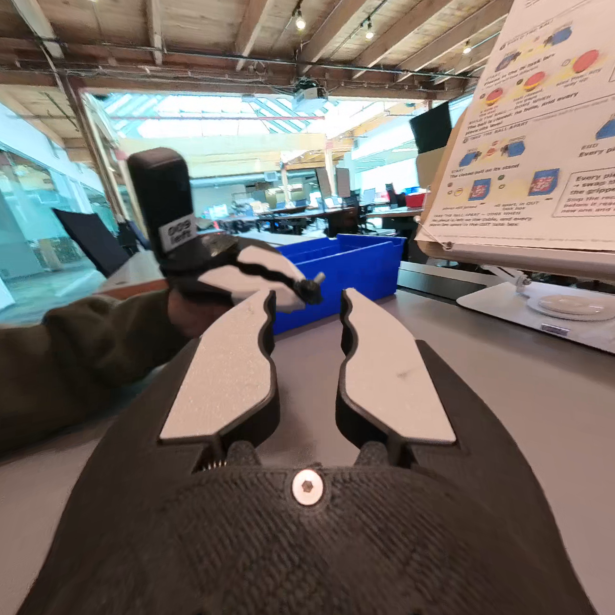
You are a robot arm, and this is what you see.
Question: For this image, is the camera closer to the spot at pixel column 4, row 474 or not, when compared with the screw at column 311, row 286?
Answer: no

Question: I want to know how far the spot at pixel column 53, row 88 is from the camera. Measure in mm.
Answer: 3609mm.

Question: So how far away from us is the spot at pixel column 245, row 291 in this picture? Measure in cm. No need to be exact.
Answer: Approximately 19cm.

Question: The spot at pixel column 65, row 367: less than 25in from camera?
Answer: yes

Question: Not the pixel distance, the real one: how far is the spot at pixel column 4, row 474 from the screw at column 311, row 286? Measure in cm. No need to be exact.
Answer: My estimate is 31cm.

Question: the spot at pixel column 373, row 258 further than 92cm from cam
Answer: no

